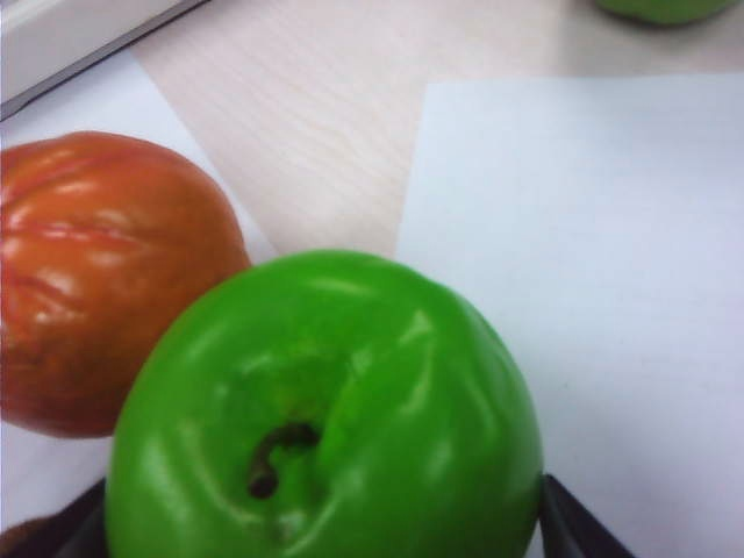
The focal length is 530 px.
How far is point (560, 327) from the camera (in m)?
0.15
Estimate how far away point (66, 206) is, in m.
0.11
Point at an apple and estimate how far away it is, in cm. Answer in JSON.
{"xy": [326, 407], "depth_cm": 8.4}
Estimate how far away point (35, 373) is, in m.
0.11
